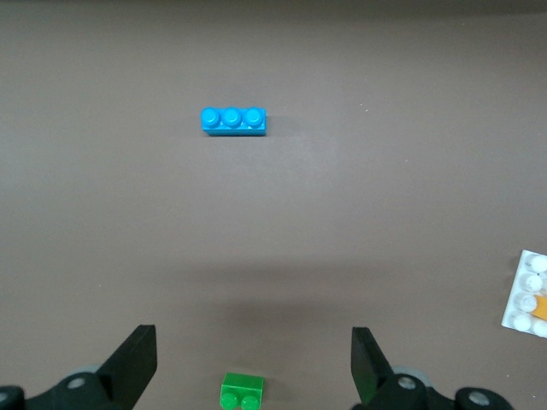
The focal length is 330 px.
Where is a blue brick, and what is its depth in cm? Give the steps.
Location: (231, 121)
Edge pixels: (202, 121), (266, 121)
Apparent size = 266 - 202 = 64 px
Actual size ≈ 9.3 cm
Depth = focal length · actual size / apparent size = 330 · 9.3 / 64 = 48.0 cm
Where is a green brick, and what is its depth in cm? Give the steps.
Location: (242, 389)
Edge pixels: (220, 390), (261, 395)
Apparent size = √((261 - 220)² + (395 - 390)²) = 41 px
Actual size ≈ 6.2 cm
Depth = focal length · actual size / apparent size = 330 · 6.2 / 41 = 49.9 cm
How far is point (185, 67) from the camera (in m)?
0.525
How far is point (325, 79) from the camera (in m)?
0.522
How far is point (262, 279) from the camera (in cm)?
53.4
